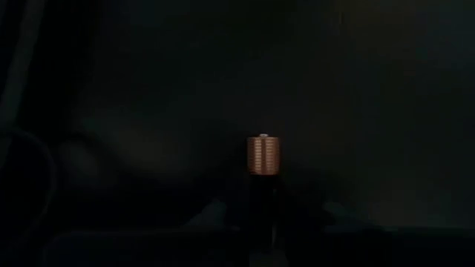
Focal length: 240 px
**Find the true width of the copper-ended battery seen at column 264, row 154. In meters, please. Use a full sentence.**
Measured across, the copper-ended battery seen at column 264, row 154 comes to 0.013 m.

